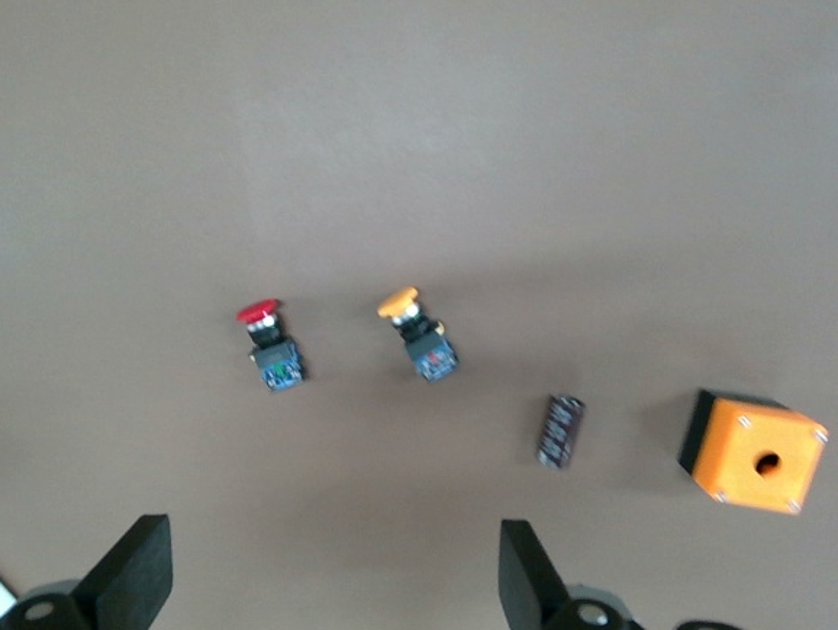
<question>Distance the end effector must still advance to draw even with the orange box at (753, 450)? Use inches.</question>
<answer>I'd say 11.0 inches.</answer>
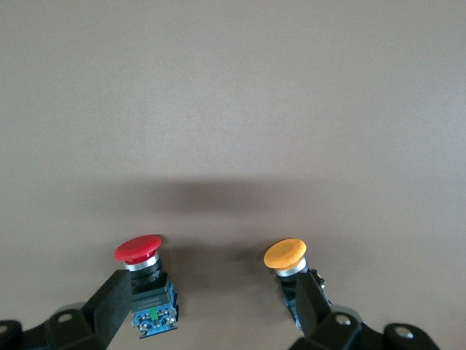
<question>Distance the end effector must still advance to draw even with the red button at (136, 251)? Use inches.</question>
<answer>I'd say 2.6 inches.</answer>
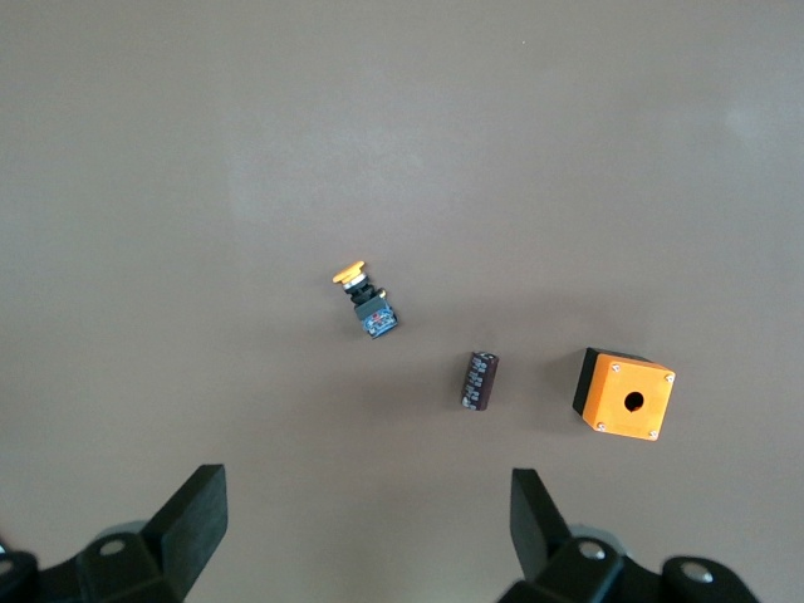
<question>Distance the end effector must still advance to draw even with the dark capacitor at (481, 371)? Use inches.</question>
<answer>I'd say 14.4 inches.</answer>
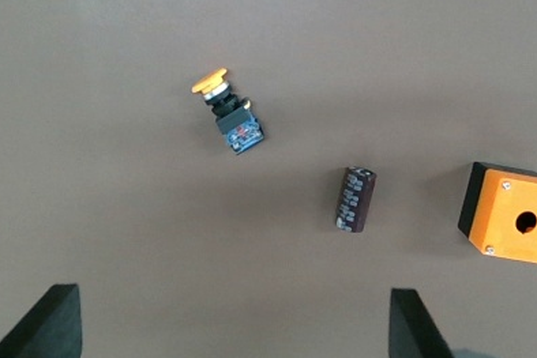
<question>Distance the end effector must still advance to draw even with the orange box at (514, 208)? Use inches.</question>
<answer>I'd say 12.7 inches.</answer>
